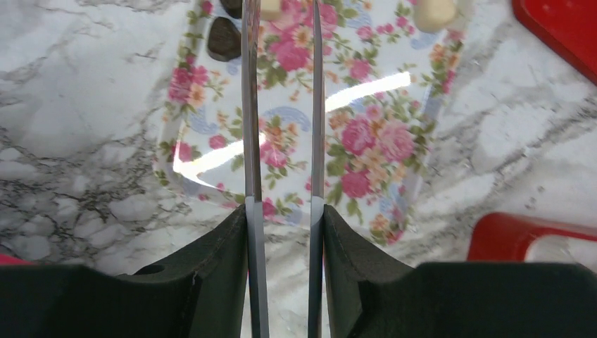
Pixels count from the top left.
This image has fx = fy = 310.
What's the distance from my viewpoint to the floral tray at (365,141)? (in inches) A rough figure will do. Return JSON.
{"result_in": 10}
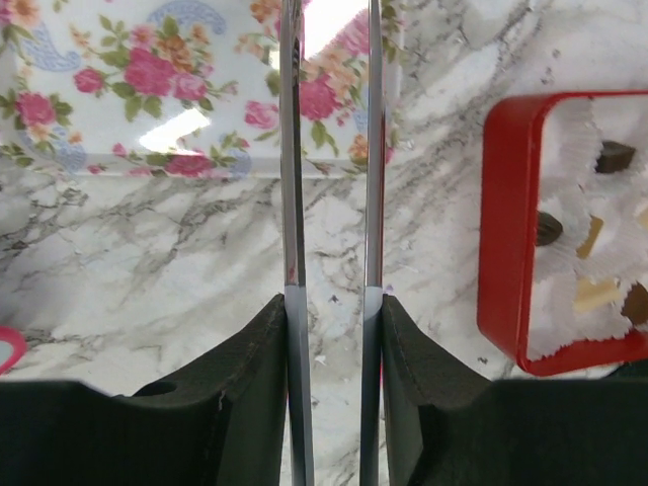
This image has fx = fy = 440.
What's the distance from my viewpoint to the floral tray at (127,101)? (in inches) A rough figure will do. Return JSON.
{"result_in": 10}
